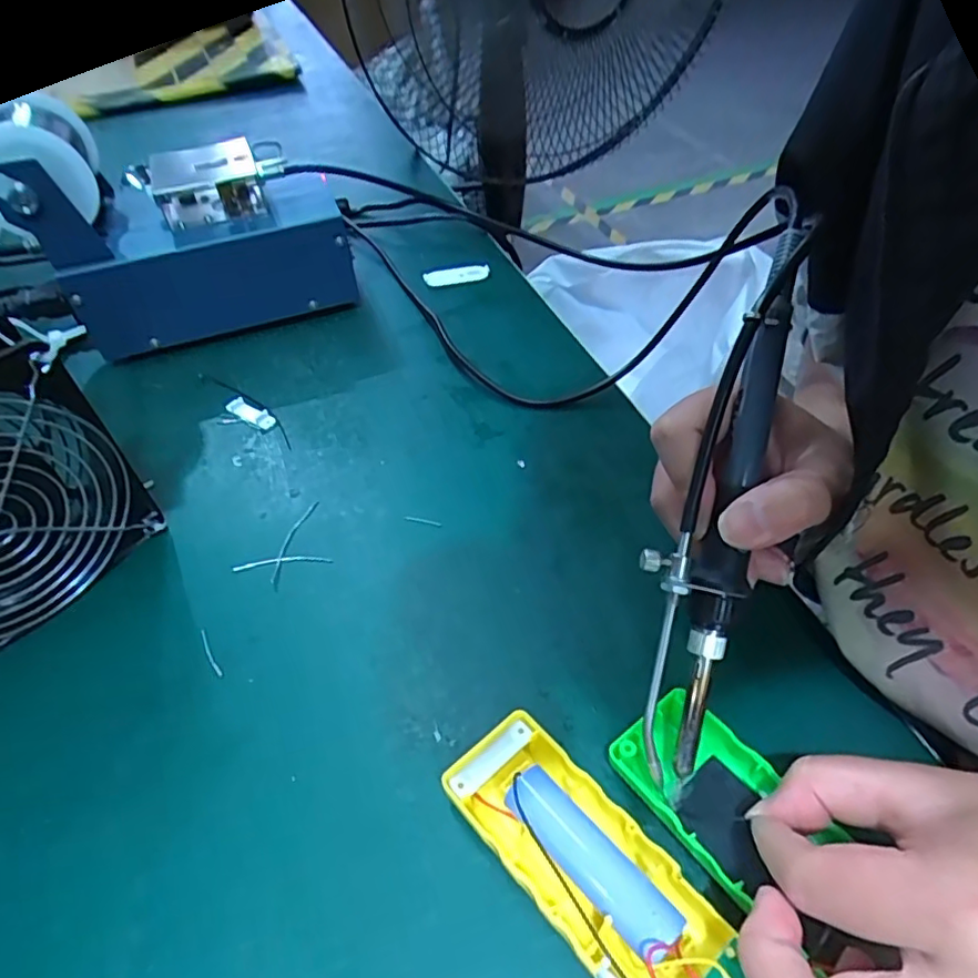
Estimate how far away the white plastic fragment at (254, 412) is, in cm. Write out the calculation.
Edges: (228, 402), (275, 426)
Actual size across the line of sight ≈ 3.3 cm
Size in pixels = sqrt((275 - 228)^2 + (426 - 402)^2) = 53 px
Focal length ≈ 630 px
Depth = focal length * actual size / size in pixels = 630 * 3.3 / 53 = 39.2 cm
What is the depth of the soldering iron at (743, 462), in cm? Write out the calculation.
Edges: (782, 235), (679, 784)
Actual size across the line of sight ≈ 20.4 cm
Size in pixels = sqrt((782 - 679)^2 + (784 - 235)^2) = 559 px
Depth = focal length * actual size / size in pixels = 630 * 20.4 / 559 = 23.0 cm
